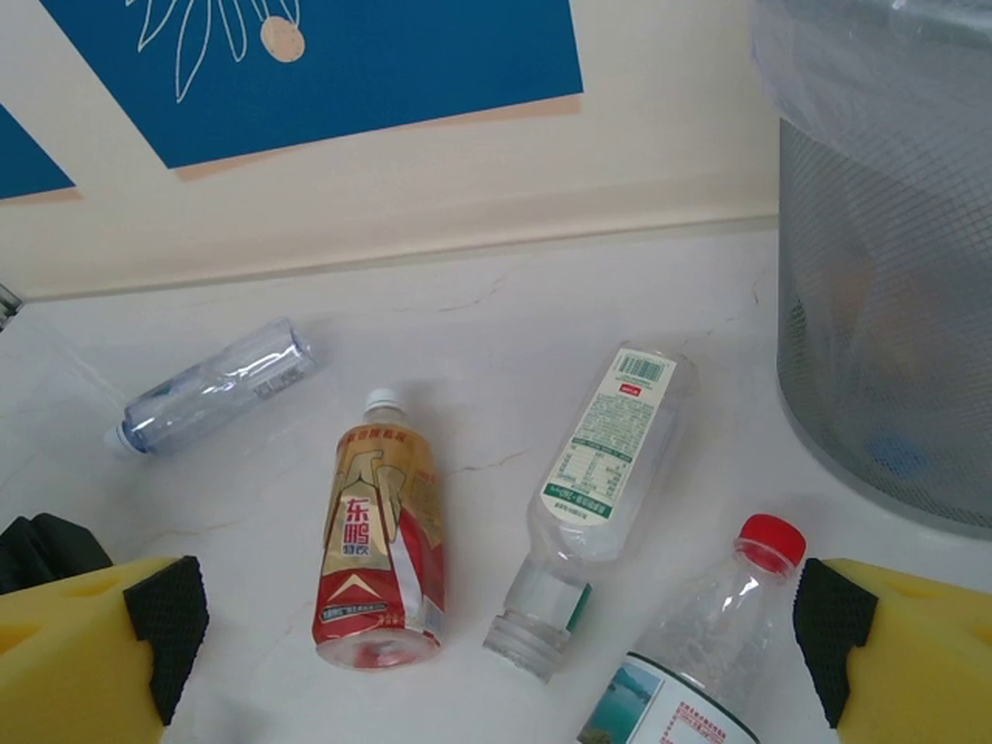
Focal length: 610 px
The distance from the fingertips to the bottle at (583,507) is 0.245 m.
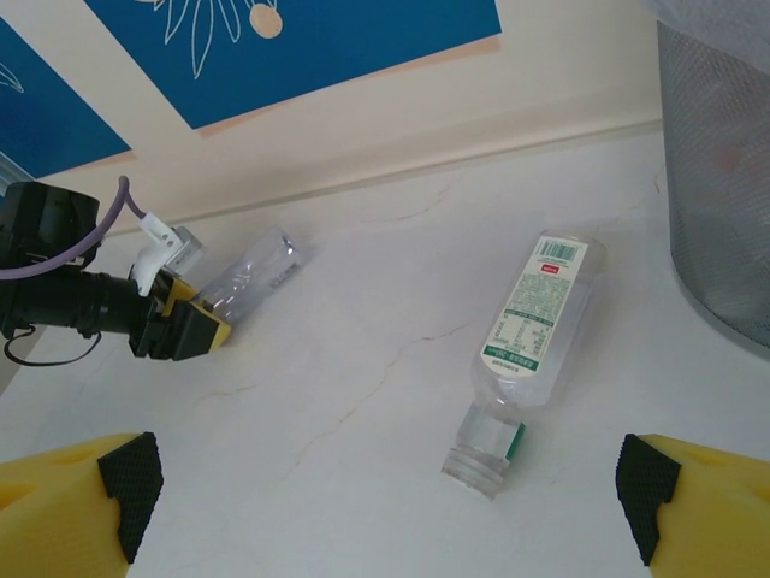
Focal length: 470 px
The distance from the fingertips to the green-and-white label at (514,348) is 0.253 m.
